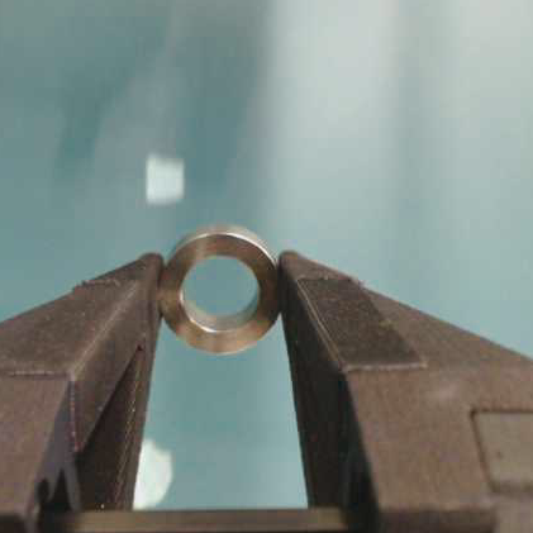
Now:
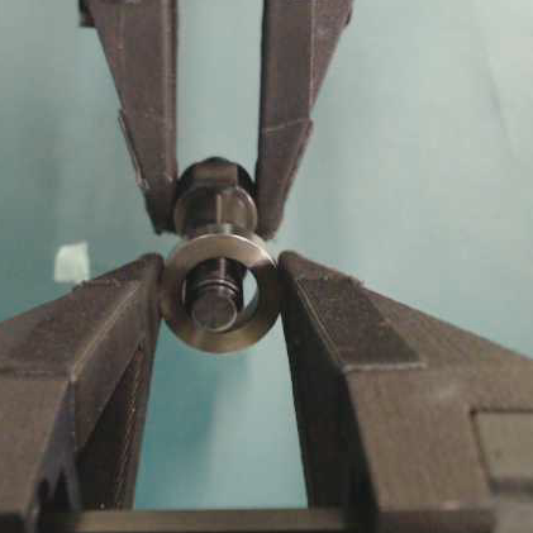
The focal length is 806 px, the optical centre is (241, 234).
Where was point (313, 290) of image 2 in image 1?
on the gripper
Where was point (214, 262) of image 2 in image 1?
moved
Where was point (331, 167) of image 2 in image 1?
out of view
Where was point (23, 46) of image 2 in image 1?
out of view
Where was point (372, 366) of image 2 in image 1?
on the gripper
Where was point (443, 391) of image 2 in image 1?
on the gripper
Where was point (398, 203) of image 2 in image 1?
out of view
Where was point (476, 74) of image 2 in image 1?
out of view
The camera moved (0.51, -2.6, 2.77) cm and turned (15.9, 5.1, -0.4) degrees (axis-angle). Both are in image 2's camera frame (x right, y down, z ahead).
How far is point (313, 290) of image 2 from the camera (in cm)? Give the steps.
In image 1: it moves with the camera, so can't triangulate
Depth by eye ≈ 12.1 cm
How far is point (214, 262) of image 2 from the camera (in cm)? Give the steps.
In image 1: it moved, so can't triangulate
Depth by eye ≈ 15.2 cm
